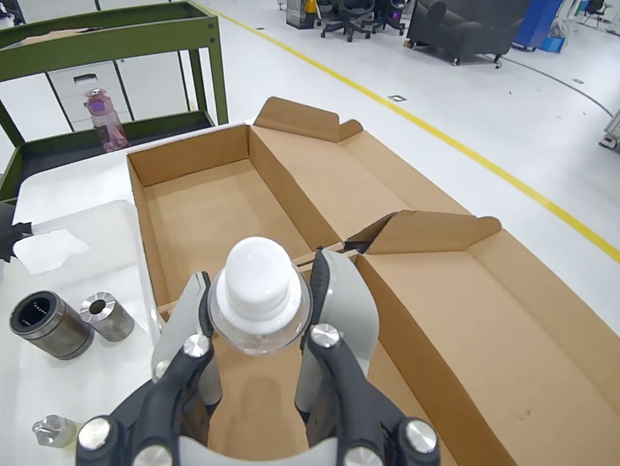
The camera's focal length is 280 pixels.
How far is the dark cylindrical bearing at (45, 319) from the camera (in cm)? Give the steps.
Real span ~ 8.3 cm
Endpoints: (18, 303), (88, 345)
Apparent span = sqrt((88 - 18)**2 + (345 - 303)**2) = 82 px
Depth = focal length * real span / apparent span = 280 * 8.3 / 82 = 28.3 cm
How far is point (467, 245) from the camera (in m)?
0.39
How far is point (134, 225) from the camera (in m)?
0.31
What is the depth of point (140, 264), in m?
0.28
